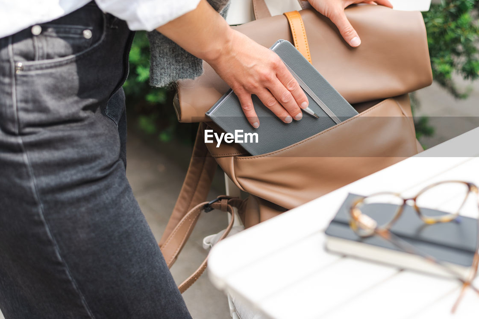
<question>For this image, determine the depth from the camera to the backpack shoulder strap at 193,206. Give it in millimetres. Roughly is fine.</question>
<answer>Maybe 1173 mm.</answer>
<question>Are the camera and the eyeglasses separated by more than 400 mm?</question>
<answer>Yep.</answer>
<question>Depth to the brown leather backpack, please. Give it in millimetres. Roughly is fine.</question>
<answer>988 mm from the camera.</answer>
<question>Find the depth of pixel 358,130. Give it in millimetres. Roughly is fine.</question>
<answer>About 1006 mm from the camera.</answer>
